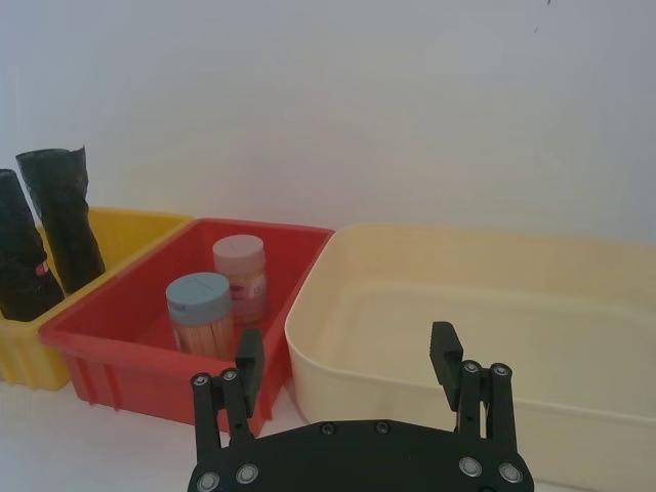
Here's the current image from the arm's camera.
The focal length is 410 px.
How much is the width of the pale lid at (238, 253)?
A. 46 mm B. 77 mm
A
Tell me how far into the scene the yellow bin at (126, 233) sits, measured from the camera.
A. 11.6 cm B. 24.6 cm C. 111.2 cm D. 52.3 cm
D
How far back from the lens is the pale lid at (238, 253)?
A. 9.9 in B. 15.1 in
B
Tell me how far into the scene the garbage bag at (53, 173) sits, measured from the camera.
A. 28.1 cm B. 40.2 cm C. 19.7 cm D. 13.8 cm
B
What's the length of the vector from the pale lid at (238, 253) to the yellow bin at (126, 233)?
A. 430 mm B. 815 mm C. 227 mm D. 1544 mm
C
